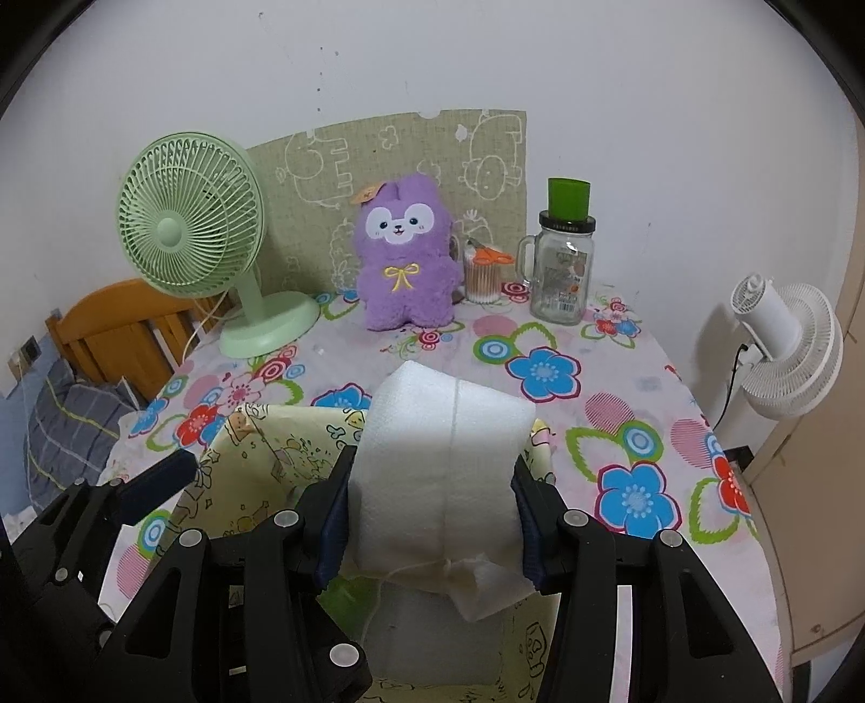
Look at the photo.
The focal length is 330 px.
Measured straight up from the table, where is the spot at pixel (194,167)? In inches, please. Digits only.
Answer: 10.4
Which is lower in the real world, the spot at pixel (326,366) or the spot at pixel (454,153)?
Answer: spot at pixel (326,366)
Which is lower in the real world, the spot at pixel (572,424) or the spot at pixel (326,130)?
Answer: spot at pixel (572,424)
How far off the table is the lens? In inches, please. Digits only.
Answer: 8.9
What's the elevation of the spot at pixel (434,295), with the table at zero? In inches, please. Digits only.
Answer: 1.7
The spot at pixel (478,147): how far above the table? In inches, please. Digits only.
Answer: 8.6
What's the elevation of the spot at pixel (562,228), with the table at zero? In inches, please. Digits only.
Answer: 5.1
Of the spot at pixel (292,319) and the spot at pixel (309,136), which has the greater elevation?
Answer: spot at pixel (309,136)
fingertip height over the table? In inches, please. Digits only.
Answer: 4.6
